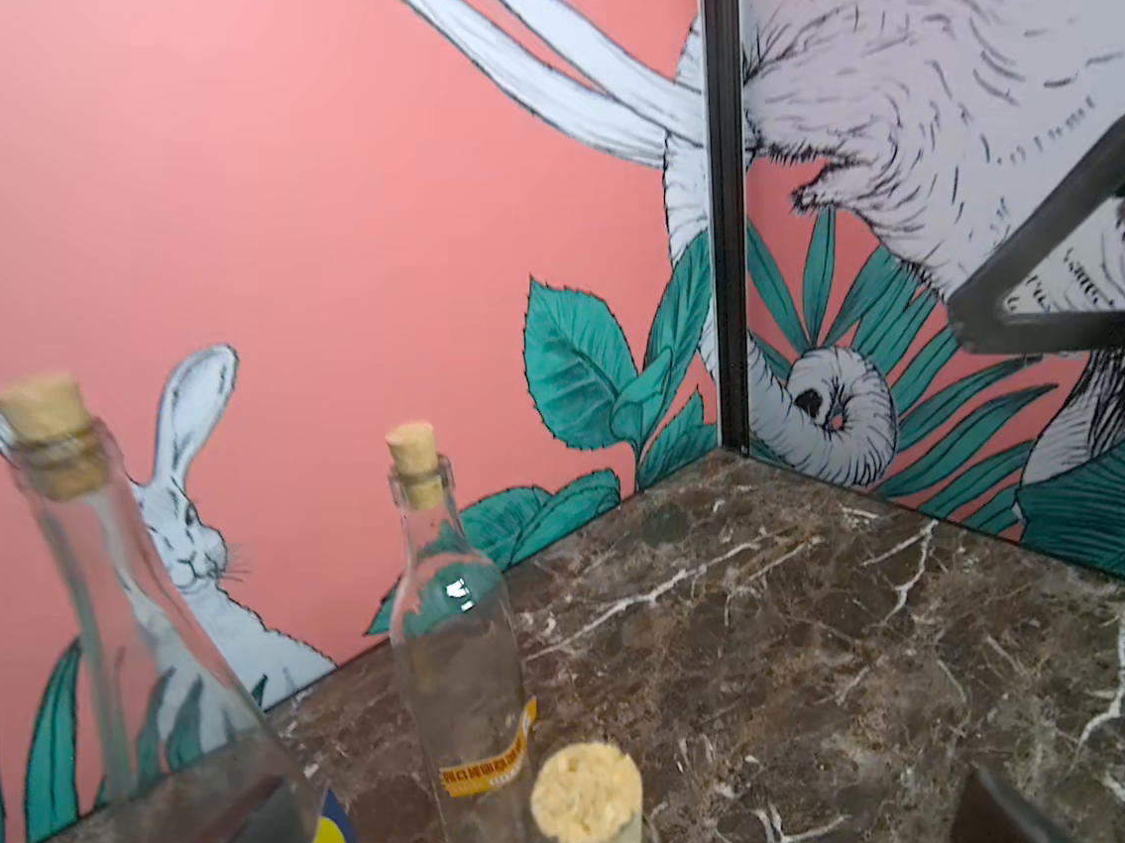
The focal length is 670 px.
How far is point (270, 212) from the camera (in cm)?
52.5
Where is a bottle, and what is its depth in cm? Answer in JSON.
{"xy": [450, 627], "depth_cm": 33.2}
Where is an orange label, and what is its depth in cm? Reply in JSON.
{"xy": [470, 780], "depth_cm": 36.0}
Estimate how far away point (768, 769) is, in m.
0.457
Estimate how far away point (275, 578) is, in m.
0.579
